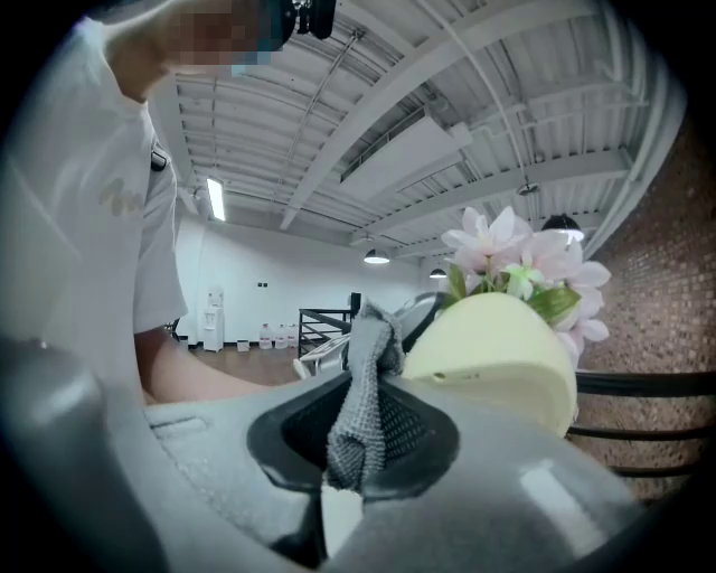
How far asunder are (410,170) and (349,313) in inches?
101.47

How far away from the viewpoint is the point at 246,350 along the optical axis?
294.0 centimetres

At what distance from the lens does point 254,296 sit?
131.65 inches

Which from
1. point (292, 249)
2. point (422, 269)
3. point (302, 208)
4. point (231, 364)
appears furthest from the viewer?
point (422, 269)

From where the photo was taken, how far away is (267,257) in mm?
3488

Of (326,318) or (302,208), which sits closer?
(326,318)

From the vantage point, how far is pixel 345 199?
2.918 meters

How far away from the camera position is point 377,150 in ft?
4.715

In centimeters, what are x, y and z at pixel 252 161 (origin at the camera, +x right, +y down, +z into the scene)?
(-151.9, -176.7, 180.7)

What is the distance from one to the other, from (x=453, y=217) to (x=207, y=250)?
524.3 cm

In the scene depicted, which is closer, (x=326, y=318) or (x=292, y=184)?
(x=326, y=318)

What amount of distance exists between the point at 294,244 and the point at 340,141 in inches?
112.29

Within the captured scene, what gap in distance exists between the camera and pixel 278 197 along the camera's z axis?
2.788 meters

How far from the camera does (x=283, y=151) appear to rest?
1708mm

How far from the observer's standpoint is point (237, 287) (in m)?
3.148

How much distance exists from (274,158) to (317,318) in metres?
2.252

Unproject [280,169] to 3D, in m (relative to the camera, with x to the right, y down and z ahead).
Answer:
(-1.175, -1.728, 2.046)
